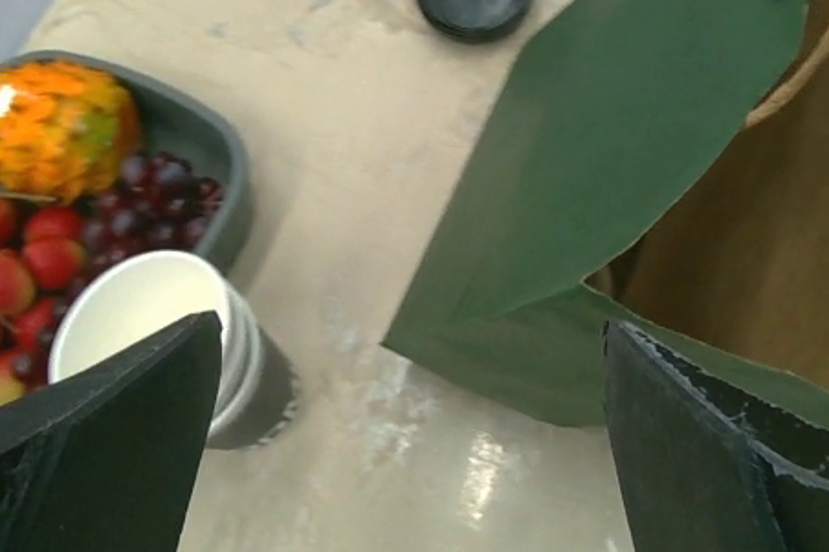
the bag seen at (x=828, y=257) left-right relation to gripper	right
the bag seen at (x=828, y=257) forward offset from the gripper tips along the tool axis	3.2 inches
